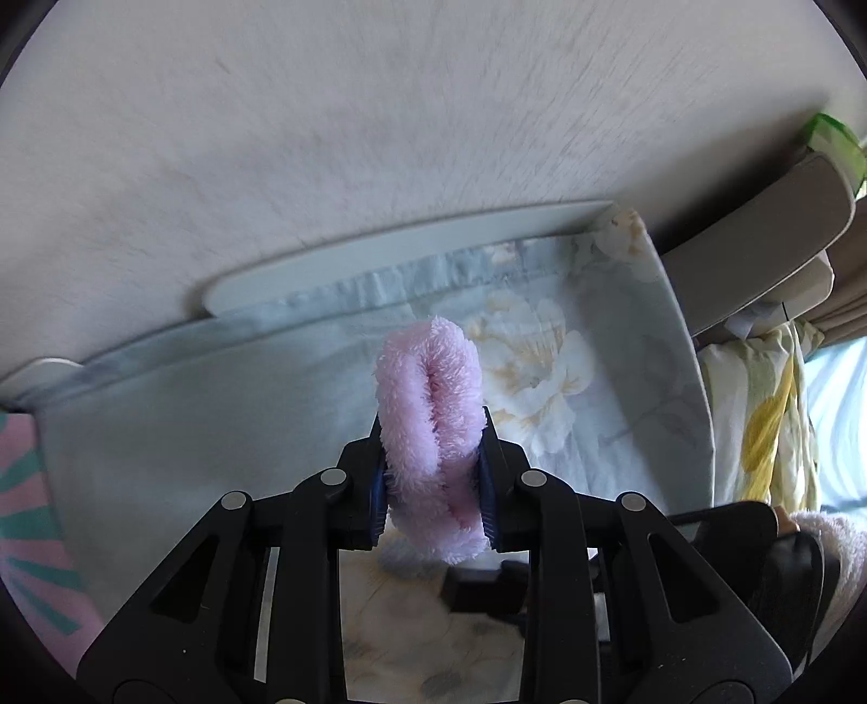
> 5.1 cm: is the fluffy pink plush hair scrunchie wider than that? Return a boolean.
false
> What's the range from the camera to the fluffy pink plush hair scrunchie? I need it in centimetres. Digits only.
9.8
